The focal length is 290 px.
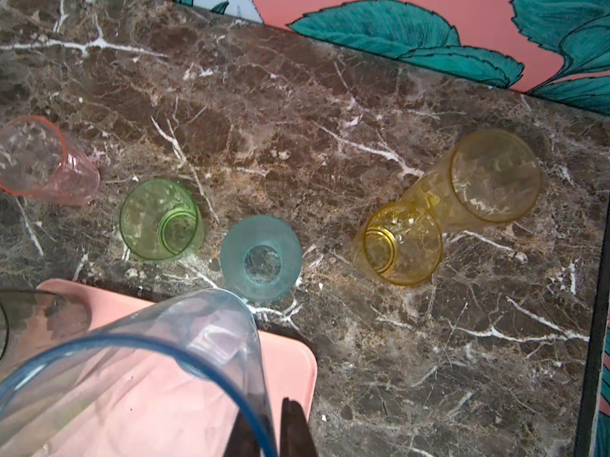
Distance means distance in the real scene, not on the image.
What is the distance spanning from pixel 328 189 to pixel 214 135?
175 mm

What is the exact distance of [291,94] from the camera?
0.436 meters

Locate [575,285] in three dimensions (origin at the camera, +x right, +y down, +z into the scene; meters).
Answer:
(0.357, 0.073, 0.443)

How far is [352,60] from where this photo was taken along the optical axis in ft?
1.495

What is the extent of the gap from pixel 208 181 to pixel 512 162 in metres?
0.336

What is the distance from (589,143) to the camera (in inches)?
18.90

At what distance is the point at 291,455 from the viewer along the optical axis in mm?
64

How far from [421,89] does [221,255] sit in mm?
370

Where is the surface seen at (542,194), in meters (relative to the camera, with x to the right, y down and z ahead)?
(0.322, -0.042, 0.459)

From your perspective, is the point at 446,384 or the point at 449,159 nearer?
the point at 449,159

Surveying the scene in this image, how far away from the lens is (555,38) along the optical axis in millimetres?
416

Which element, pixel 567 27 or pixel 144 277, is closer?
pixel 144 277

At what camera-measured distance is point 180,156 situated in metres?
0.400

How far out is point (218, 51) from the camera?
432mm

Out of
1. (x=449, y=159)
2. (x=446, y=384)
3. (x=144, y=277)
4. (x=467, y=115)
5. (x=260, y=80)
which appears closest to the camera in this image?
(x=449, y=159)

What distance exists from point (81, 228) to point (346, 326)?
37.8 centimetres

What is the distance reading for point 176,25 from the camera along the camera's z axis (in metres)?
0.430

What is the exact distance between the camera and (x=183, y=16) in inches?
17.05

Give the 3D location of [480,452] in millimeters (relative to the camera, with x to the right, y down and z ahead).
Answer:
(220, 268, 389)

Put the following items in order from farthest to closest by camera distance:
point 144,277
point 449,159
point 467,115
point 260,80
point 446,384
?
point 467,115
point 260,80
point 446,384
point 144,277
point 449,159

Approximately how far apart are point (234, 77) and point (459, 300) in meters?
0.425

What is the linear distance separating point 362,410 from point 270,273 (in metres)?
0.229

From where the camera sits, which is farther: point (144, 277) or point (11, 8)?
point (11, 8)
